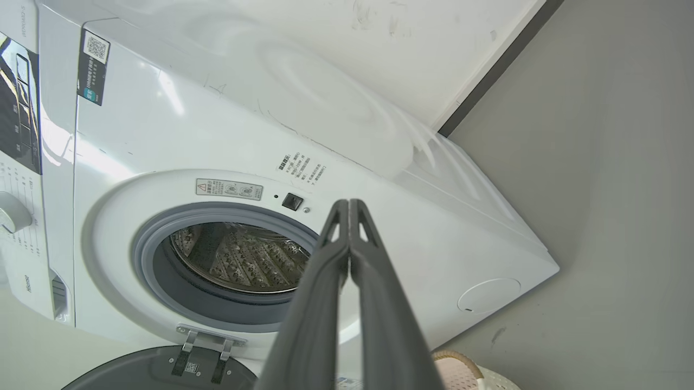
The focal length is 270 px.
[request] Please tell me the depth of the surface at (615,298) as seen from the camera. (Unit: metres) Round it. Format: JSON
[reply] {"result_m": 0.39}
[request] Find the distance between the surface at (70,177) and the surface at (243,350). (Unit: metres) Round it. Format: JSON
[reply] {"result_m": 0.48}
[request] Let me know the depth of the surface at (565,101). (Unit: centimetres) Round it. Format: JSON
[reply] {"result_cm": 60}
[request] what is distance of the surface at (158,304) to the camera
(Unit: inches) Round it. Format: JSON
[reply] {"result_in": 19}
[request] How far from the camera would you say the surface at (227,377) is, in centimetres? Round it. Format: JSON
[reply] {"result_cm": 53}
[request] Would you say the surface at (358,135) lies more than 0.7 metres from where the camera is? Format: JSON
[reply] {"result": false}
